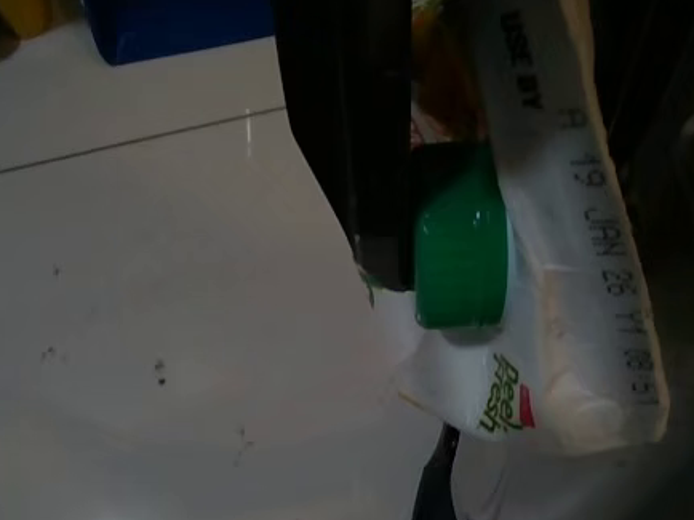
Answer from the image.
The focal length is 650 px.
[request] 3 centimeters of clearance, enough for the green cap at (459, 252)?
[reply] yes
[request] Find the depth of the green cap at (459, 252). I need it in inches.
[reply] 3.3 inches
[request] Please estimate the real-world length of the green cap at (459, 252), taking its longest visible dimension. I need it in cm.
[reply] 2.1 centimeters
